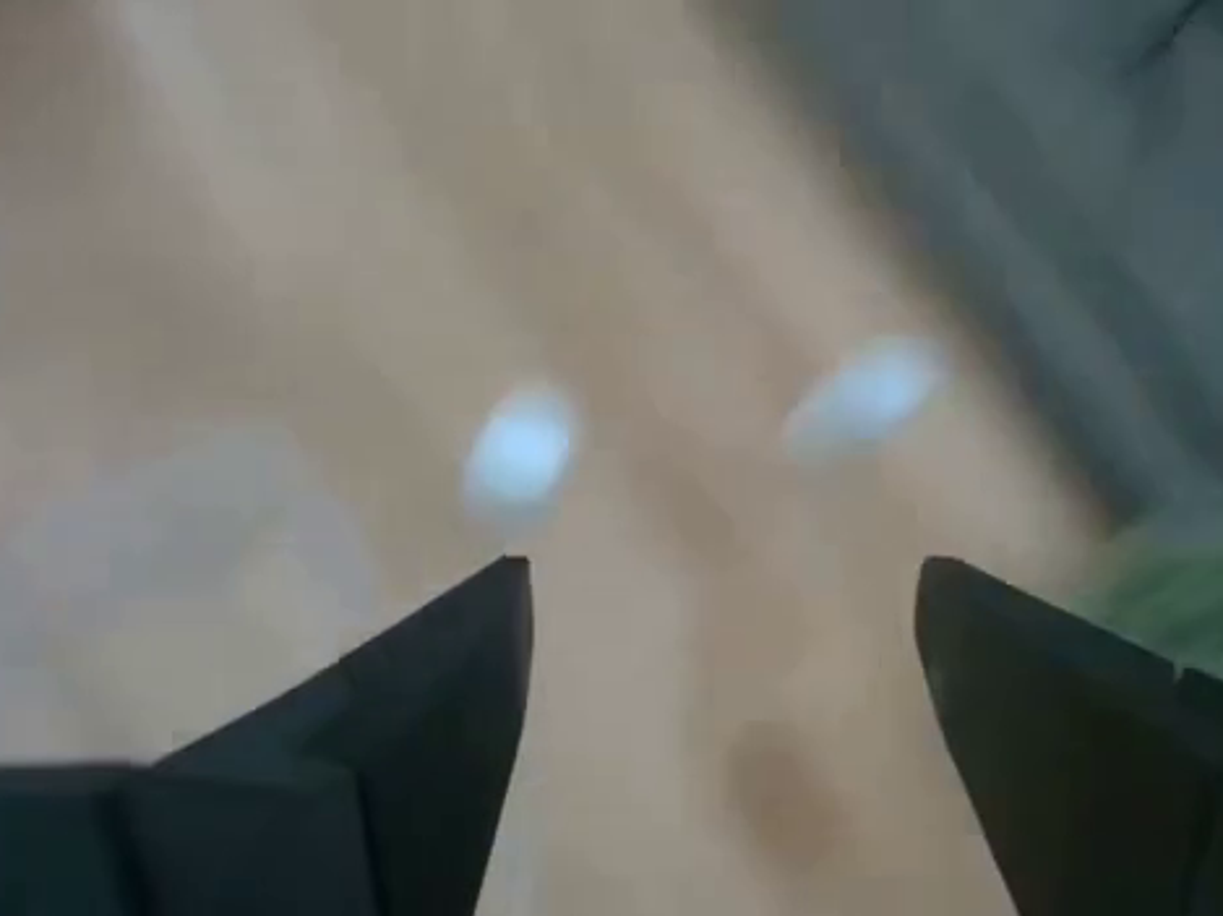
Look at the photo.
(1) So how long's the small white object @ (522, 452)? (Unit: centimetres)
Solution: 7.9cm
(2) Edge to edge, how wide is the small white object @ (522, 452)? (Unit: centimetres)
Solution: 4.7cm
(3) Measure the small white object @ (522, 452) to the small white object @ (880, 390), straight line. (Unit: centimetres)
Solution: 22.6cm
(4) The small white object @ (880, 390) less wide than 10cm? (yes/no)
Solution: yes
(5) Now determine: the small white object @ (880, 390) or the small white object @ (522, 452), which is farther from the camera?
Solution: the small white object @ (880, 390)
